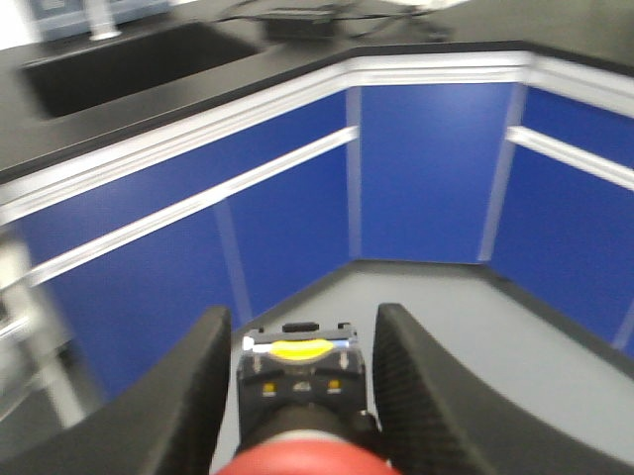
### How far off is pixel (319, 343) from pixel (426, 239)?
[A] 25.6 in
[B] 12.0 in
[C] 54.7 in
[C] 54.7 in

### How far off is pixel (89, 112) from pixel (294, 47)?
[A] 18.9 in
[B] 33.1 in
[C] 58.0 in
[A] 18.9 in

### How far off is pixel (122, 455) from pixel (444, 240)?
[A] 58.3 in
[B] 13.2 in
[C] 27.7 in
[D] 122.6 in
[A] 58.3 in

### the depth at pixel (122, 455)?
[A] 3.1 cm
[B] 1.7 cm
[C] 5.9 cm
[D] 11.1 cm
[C] 5.9 cm

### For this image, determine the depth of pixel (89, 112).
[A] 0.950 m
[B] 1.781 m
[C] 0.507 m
[A] 0.950 m

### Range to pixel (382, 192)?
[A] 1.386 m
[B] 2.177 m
[A] 1.386 m

